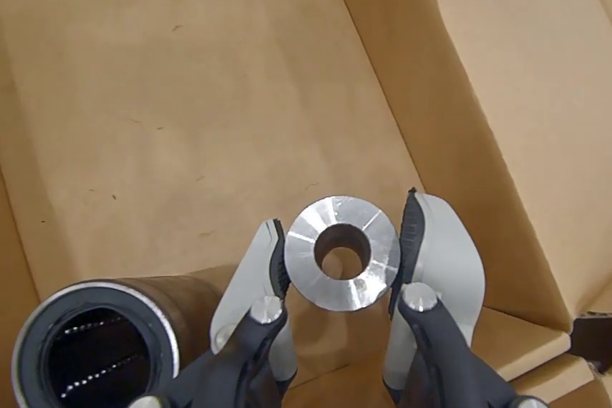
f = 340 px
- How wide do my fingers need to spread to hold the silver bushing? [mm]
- Approximately 37 millimeters
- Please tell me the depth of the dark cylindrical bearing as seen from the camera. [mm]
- Approximately 110 millimeters
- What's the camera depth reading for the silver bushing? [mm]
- Approximately 111 millimeters
